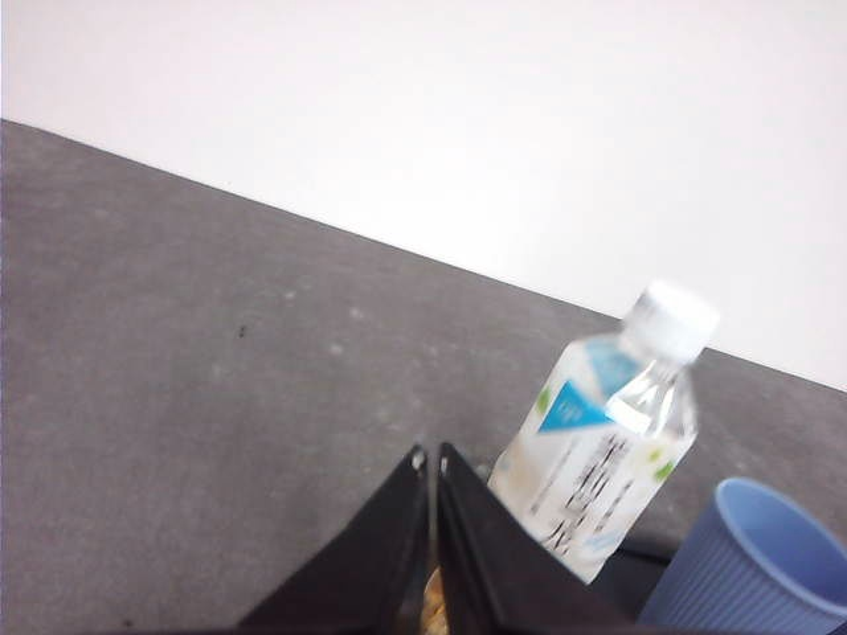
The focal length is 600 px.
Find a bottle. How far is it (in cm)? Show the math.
Location: (610, 426)
Edges: (550, 373), (676, 465)
Span in pixels = sqrt((676 - 550)^2 + (465 - 373)^2) = 156 px
Real span: about 6.0 cm
Distance = focal length * real span / span in pixels = 600 * 6.0 / 156 = 23.1 cm
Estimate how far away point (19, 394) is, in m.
0.345
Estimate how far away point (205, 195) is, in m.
0.673
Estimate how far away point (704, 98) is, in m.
0.706
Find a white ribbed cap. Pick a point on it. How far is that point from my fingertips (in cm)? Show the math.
Where the fingertips would meet: pixel (438, 462), depth: about 12.3 cm
White ribbed cap: pixel (668, 318), depth: about 22.6 cm
Forward = object depth - fingertip depth = 22.6 - 12.3 = 10.3 cm
Right of the fingertips: about 8.7 cm
Down from the fingertips: about -3.0 cm
Total distance = sqrt(forward^2 + right^2 + down^2) = sqrt(10.3^2 + 8.7^2 + (-3.0)^2) = 13.8 cm
